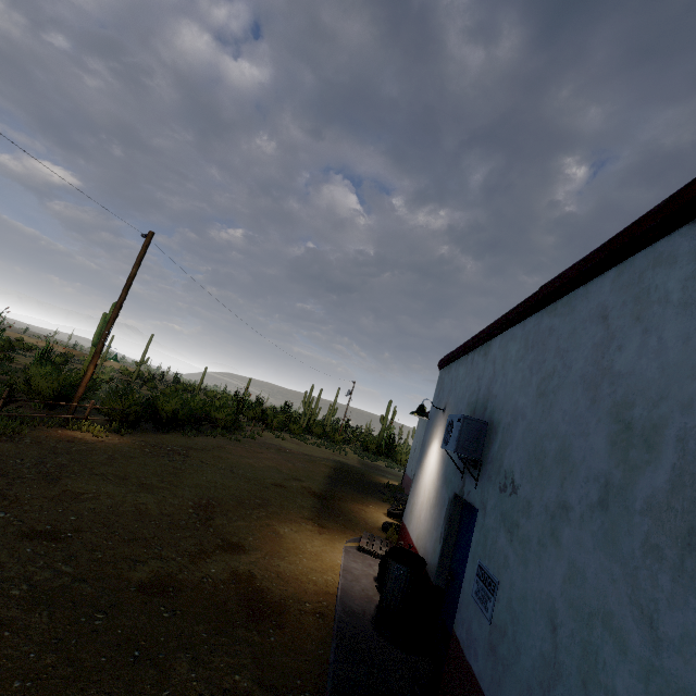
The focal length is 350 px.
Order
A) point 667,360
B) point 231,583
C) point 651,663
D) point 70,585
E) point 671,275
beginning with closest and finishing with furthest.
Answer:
point 651,663, point 667,360, point 671,275, point 70,585, point 231,583

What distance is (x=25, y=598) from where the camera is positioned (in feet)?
12.2

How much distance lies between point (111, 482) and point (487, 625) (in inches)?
309

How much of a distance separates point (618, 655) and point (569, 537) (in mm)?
765

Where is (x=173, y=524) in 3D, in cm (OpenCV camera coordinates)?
(-329, 333, 656)

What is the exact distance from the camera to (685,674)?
1662 mm

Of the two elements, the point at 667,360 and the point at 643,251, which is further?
the point at 643,251

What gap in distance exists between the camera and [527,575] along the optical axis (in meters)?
3.09

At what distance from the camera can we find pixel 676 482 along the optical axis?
1979 millimetres

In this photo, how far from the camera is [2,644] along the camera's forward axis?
314 cm

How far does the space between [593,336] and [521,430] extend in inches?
53.4

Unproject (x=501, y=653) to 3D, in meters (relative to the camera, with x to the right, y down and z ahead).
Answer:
(1.39, 2.75, 3.14)

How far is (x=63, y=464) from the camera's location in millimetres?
7977

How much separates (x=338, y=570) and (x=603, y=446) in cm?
587

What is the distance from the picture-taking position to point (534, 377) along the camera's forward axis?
4039 mm

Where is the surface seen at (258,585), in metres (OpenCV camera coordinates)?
(-1.40, 3.72, 5.44)

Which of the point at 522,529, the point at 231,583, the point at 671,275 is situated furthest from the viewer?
the point at 231,583

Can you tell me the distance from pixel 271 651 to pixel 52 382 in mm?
15545

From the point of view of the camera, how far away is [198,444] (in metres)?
15.3

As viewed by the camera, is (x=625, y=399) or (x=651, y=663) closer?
(x=651, y=663)

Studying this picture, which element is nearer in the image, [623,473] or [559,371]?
[623,473]

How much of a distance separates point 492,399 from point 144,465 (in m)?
9.26

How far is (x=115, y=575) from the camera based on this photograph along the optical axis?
4605 millimetres
